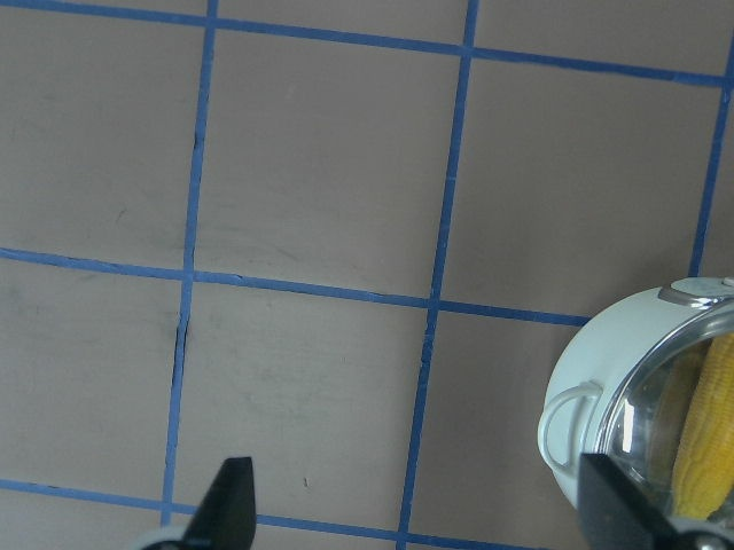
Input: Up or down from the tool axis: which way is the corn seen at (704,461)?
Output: Down
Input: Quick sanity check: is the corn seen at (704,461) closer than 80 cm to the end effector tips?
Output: Yep
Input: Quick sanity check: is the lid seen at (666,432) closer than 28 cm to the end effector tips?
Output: Nope
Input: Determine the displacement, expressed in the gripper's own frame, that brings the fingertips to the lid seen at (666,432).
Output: Right 25.9 cm, down 11.9 cm, forward 31.3 cm
